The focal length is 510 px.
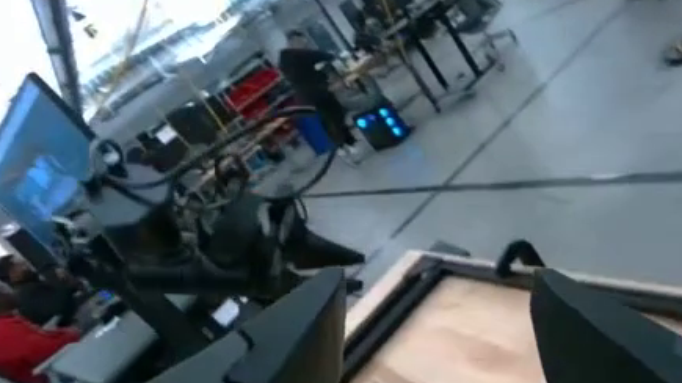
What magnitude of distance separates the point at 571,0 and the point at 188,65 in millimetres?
4293

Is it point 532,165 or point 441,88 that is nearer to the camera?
point 532,165

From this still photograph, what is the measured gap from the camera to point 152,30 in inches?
192.05

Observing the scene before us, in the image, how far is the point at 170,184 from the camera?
0.431 metres

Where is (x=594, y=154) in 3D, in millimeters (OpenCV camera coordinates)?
(1413, -206, 2705)

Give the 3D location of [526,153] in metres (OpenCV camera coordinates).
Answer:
(1.224, -0.254, 3.264)

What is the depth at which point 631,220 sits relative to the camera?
2.078m

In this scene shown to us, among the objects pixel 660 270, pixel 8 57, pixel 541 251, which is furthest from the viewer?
pixel 8 57

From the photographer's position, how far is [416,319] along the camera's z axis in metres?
0.809

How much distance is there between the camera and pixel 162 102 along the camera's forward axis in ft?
16.472

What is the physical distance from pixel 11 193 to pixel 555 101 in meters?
3.444

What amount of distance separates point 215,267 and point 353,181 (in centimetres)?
479.6

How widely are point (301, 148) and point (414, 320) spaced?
5798 millimetres

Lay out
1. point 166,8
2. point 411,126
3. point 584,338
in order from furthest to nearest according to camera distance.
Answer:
point 411,126 → point 166,8 → point 584,338

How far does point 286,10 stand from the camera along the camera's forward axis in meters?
5.165

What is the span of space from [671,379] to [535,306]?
0.041 metres

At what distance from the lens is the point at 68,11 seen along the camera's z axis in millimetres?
3363

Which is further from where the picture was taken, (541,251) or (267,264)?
(541,251)

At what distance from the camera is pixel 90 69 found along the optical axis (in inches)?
188.58

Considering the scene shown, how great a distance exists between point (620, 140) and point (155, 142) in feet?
13.365

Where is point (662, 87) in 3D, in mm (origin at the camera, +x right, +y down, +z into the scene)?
(1915, -624, 2857)

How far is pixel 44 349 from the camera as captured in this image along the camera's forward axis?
2.897 meters
